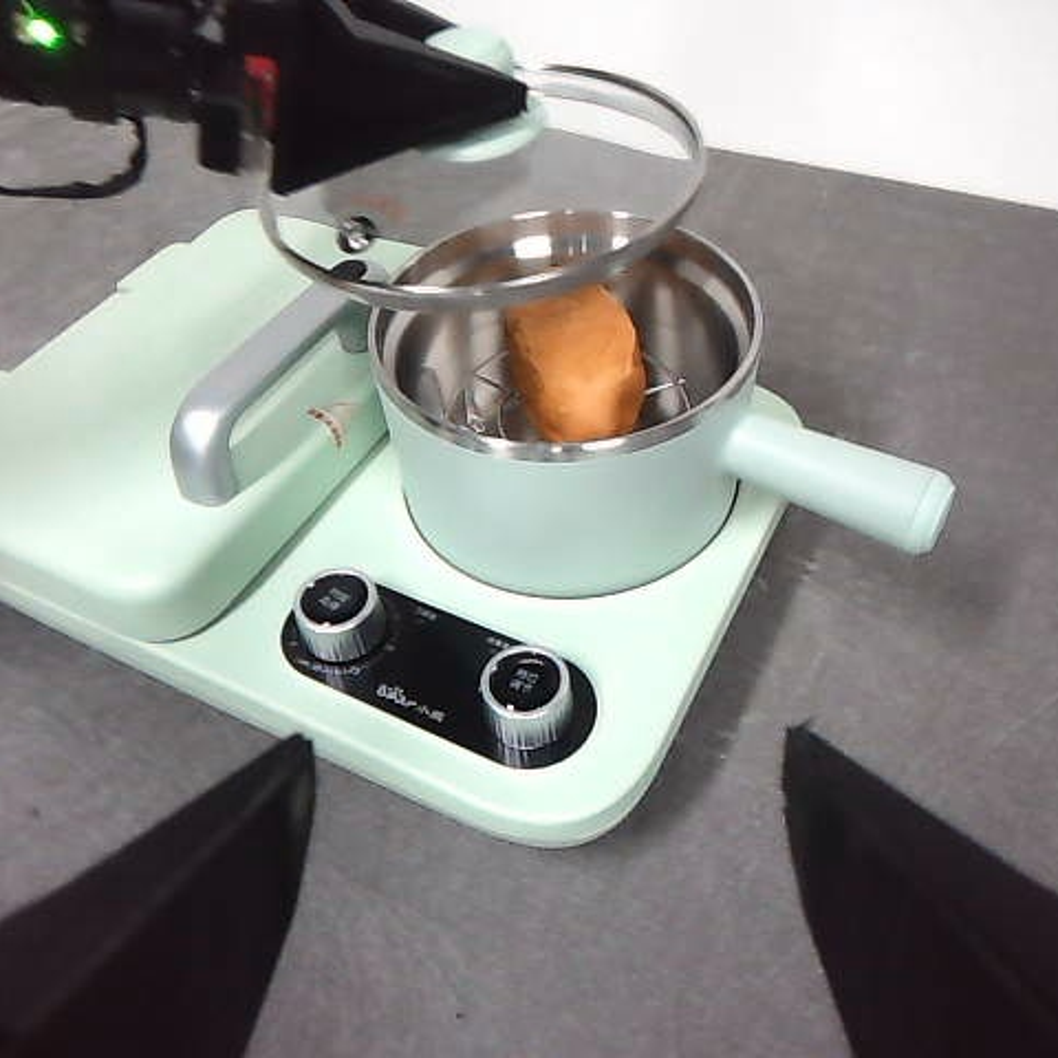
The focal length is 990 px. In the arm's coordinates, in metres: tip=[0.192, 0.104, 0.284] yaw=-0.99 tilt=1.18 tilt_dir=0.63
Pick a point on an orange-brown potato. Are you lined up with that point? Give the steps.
Orange-brown potato: pixel (571, 364)
Going straight down, the gripper lands: below the picture
Error right in the picture ≈ -0.002 m
Error up in the picture ≈ 0.254 m
Picture right, in the arm's axes = (cos(yaw), sin(yaw)) = (cos(-0.99), sin(-0.99)) = (0.549, -0.836)
Picture up, in the arm's axes = (-sin(yaw), cos(yaw)) = (0.836, 0.549)
Move = error right * picture right + error up * picture up = -0.002 * (0.549, -0.836) + 0.254 * (0.836, 0.549) = (0.211, 0.141) m
Target = tip + move = (0.192, 0.104) + (0.211, 0.141) = (0.403, 0.245) m
Distance to move = sqrt(0.211^2 + 0.141^2) = 0.254 m
Lined up (within 0.02 m)? 0.254 >= 0.02, so no
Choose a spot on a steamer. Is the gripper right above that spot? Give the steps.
Steamer: pixel (560, 497)
Going straight down, the gripper lands: below the picture
Error right in the picture ≈ -0.009 m
Error up in the picture ≈ 0.201 m
Picture right, in the arm's axes = (cos(yaw), sin(yaw)) = (cos(-0.99), sin(-0.99)) = (0.549, -0.836)
Picture up, in the arm's axes = (-sin(yaw), cos(yaw)) = (0.836, 0.549)
Move = error right * picture right + error up * picture up = -0.009 * (0.549, -0.836) + 0.201 * (0.836, 0.549) = (0.163, 0.118) m
Target = tip + move = (0.192, 0.104) + (0.163, 0.118) = (0.355, 0.222) m
Distance to move = sqrt(0.163^2 + 0.118^2) = 0.201 m
Lined up (within 0.02 m)? 0.201 >= 0.02, so no
